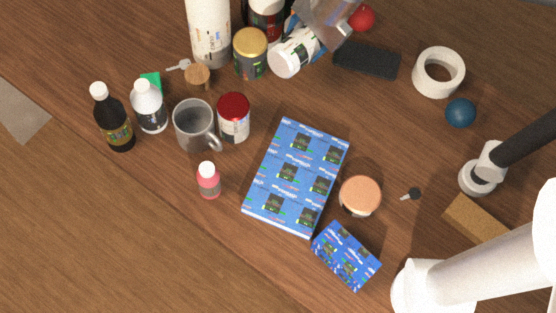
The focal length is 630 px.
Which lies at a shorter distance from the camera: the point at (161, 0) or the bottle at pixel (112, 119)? bottle at pixel (112, 119)
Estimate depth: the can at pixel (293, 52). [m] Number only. 1.19
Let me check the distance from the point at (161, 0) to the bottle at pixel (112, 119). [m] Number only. 0.41
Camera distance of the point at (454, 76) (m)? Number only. 1.41
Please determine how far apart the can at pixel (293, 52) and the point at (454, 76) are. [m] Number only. 0.43
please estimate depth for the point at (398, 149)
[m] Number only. 1.36
